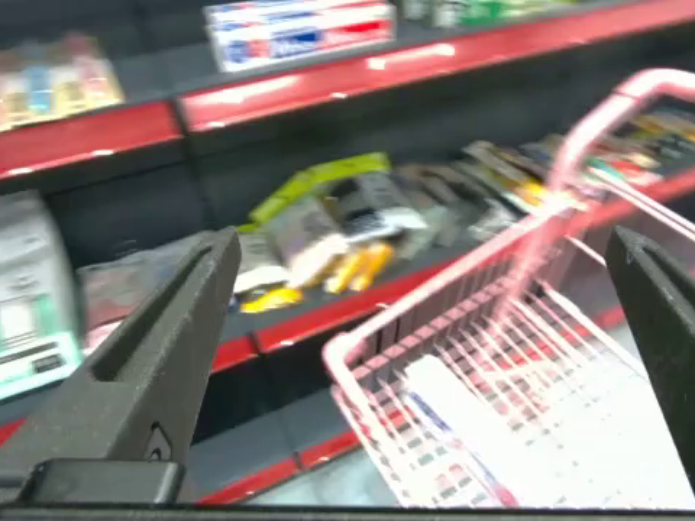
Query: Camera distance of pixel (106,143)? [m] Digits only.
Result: 0.528
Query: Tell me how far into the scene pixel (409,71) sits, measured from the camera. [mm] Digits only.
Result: 610
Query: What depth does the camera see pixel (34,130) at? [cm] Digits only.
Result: 50.4
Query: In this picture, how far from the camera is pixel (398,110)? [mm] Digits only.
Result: 1015
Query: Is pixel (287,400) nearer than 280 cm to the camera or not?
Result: yes
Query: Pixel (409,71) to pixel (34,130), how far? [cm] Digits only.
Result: 42.8
